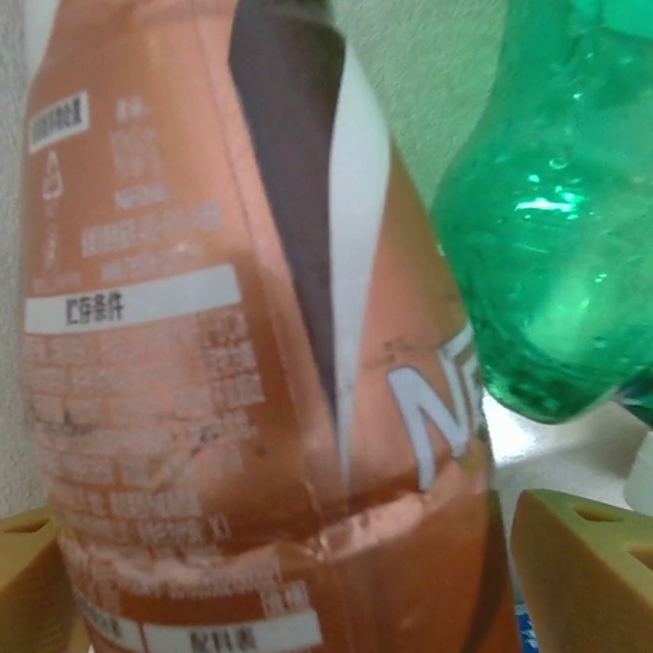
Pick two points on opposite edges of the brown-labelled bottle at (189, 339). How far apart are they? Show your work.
Physical size ≈ 4.7 cm
Edges: (24, 361), (462, 303)
Size in pixels = √((462 − 24)² + (361 − 303)²) = 442 px
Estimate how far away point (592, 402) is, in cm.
7.4
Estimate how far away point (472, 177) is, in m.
0.07
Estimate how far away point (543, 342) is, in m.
0.07
